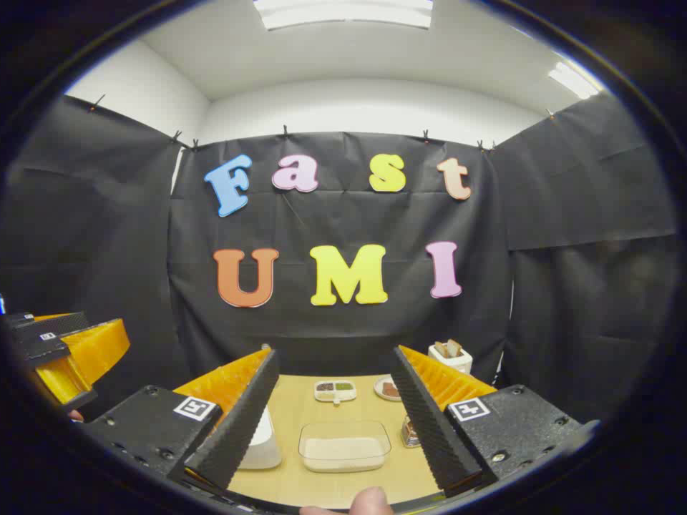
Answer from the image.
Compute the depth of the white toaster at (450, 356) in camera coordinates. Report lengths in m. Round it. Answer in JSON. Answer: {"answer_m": 0.76}
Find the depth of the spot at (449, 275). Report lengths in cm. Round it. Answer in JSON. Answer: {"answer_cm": 109}
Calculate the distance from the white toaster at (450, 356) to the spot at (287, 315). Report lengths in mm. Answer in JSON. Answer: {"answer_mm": 749}
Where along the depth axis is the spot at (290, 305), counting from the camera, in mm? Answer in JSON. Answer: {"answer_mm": 1027}
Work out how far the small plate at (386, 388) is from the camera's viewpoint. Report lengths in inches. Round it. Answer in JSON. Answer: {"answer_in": 30}
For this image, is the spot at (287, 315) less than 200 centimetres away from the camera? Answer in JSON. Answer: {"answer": true}
